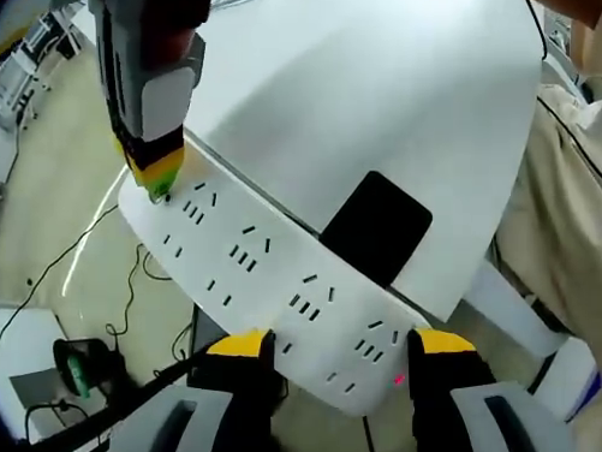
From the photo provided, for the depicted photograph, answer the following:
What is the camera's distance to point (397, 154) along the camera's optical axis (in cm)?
15.0

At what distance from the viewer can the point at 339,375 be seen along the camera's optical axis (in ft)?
0.39

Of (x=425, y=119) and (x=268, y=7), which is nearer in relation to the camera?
(x=425, y=119)

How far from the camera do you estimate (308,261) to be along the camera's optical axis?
0.425 ft

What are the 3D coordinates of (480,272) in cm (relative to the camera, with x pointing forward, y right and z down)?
(21.7, 18.9, 5.3)

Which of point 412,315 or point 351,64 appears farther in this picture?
point 351,64

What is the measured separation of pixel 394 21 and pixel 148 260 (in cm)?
112.7

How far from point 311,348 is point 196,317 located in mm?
863

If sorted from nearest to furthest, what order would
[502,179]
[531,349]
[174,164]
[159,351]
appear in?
1. [174,164]
2. [502,179]
3. [531,349]
4. [159,351]

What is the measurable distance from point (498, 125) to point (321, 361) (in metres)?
0.22

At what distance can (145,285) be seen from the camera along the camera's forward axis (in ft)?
3.03

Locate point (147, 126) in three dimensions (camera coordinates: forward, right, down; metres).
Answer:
(0.075, -0.058, -0.035)

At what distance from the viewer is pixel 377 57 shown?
0.547 feet

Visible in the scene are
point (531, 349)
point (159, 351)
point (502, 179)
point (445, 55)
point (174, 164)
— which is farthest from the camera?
point (159, 351)

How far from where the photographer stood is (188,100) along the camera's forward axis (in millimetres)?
79

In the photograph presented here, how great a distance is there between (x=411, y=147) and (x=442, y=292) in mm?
98

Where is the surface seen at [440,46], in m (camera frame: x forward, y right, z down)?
(0.167, 0.127, -0.173)

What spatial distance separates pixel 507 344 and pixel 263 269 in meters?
0.32

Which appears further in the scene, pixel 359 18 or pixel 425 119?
pixel 359 18

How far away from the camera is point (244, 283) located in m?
0.13

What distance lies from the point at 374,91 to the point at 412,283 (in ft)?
0.45

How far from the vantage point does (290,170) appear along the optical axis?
0.15 metres

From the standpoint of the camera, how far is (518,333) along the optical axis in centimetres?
20.9
